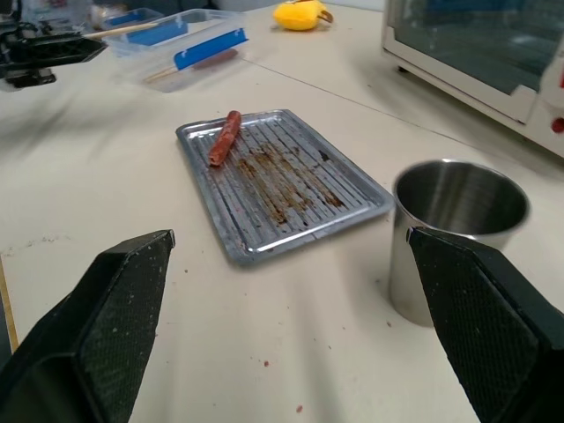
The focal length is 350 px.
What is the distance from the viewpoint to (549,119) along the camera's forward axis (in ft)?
0.96

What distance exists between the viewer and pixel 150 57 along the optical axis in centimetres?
49.7

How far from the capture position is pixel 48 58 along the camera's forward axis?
1.150 ft

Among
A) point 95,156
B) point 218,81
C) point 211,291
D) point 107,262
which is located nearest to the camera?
point 107,262

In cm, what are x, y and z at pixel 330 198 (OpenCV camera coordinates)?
(4.5, -1.0, 30.1)

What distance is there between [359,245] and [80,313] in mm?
227

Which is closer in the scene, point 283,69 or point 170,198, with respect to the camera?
point 170,198

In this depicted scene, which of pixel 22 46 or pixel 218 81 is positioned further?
pixel 218 81

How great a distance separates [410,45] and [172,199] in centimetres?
36.4

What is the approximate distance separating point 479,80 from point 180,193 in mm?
325

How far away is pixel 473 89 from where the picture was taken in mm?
363

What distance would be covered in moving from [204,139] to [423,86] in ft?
0.99

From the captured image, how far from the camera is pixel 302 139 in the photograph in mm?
376

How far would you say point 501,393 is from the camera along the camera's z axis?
0.06 m

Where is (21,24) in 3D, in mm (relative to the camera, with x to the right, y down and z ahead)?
(-251, -183, 336)

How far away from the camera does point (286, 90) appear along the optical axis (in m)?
0.48

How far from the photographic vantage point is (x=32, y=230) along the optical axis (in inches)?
11.24

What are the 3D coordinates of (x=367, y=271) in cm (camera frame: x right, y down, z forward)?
(6.4, 4.4, 24.7)

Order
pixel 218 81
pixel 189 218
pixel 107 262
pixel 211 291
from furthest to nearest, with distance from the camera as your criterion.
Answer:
1. pixel 218 81
2. pixel 189 218
3. pixel 211 291
4. pixel 107 262

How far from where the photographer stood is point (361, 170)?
1.045 feet

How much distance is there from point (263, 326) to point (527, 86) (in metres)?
0.31

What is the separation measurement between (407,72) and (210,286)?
1.441ft

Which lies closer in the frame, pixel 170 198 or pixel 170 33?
pixel 170 198
